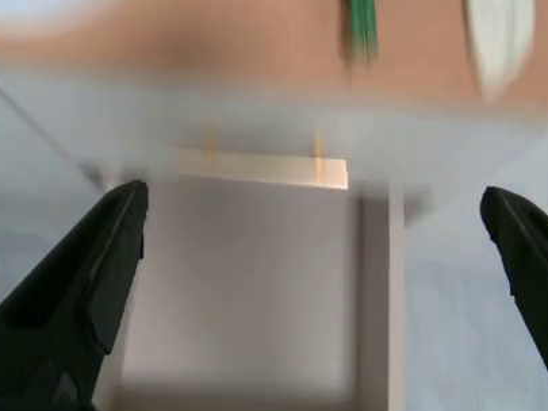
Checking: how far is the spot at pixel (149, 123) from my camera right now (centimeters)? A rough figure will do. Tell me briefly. The spot at pixel (149, 123) sits about 36 centimeters away.
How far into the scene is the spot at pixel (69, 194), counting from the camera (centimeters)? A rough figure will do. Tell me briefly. That's 57 centimeters.
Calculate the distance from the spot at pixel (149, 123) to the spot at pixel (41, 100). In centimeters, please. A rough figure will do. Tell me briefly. It's about 8 centimeters.
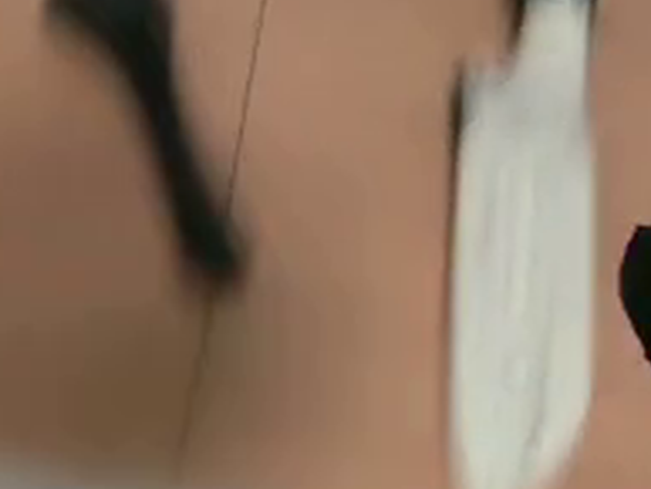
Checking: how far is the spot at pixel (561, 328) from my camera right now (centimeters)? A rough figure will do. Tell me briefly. The spot at pixel (561, 328) sits about 35 centimeters away.
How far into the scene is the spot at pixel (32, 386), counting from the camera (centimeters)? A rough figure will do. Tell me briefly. That's 32 centimeters.
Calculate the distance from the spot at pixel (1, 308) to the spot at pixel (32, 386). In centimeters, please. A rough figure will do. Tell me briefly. It's about 3 centimeters.
